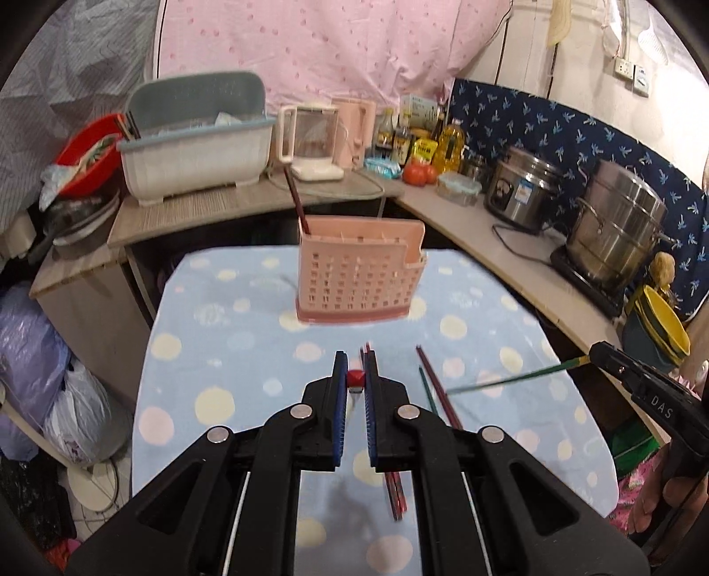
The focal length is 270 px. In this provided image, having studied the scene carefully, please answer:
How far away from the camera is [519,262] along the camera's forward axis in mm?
622

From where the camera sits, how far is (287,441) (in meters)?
0.061

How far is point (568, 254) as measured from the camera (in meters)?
0.622

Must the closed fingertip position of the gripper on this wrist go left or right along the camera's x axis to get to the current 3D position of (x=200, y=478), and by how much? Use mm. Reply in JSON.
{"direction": "left", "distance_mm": 36}

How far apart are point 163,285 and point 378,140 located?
1000 millimetres

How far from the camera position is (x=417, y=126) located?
1099 mm

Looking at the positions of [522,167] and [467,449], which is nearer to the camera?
[467,449]

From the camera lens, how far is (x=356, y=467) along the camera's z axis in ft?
0.827

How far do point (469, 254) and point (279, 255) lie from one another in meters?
0.478

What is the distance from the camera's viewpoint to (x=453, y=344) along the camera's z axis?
416mm

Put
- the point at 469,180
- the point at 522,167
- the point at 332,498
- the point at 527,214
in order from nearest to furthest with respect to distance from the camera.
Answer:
1. the point at 332,498
2. the point at 522,167
3. the point at 527,214
4. the point at 469,180

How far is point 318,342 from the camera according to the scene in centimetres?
38.3

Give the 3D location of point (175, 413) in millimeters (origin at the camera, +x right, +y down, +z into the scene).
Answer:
(-215, 151, 249)

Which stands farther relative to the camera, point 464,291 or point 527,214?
point 527,214

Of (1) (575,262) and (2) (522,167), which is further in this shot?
(2) (522,167)

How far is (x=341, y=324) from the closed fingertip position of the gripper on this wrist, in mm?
288

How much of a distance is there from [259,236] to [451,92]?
45.72 inches

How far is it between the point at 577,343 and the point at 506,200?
1.744 feet

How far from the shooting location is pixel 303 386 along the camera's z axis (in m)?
0.322

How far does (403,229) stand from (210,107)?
0.696m

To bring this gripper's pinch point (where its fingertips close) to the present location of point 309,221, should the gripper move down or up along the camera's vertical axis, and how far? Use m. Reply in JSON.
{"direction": "up", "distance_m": 0.127}

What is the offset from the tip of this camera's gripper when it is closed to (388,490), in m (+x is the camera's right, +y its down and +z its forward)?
(0.036, 0.182, 0.102)

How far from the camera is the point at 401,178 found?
0.951 meters

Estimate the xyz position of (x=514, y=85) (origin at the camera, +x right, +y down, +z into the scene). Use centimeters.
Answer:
(74.7, -94.9, 84.9)

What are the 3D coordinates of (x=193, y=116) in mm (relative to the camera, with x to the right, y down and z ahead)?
(-483, -513, 593)

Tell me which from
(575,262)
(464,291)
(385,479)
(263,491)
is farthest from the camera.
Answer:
(575,262)

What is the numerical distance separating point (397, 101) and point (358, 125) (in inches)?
18.09
